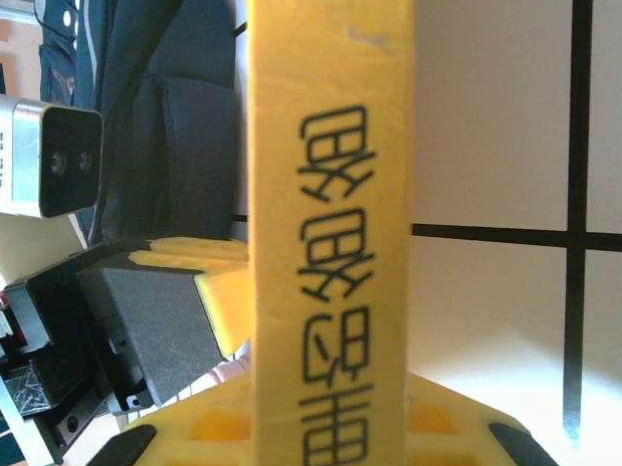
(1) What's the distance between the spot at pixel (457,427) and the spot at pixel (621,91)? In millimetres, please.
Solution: 75 millimetres
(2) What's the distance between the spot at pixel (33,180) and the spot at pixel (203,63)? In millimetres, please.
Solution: 110 millimetres
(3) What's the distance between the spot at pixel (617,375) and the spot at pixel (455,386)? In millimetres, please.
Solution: 45 millimetres
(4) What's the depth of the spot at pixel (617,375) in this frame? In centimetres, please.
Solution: 8.7 centimetres
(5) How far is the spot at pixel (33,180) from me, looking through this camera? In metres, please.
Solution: 0.138 metres
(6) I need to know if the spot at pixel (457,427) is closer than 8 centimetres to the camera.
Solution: yep
